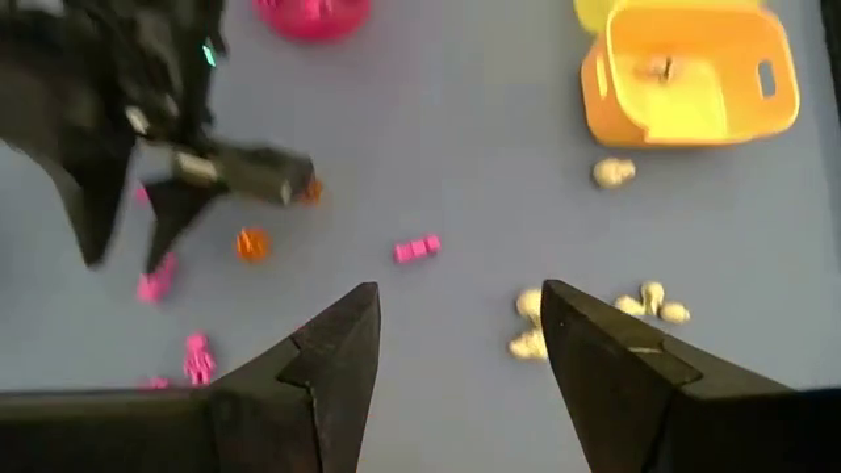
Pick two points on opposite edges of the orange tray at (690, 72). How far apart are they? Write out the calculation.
Actual size: about 16.2 cm
Edges: (581, 74), (795, 74)
Size in pixels = 795 - 581 = 214 px
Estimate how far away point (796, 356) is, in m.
0.352
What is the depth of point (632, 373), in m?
0.069
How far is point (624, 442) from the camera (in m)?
0.072
